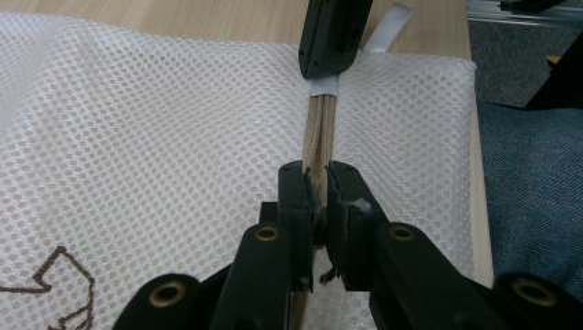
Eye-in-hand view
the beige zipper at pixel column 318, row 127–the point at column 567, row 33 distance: 1.356 m
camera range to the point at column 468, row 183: 0.128 m
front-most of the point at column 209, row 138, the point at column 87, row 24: the point at column 209, row 138
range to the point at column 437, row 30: 0.166 m
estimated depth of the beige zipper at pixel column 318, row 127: 0.139 m
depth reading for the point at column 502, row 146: 0.172 m
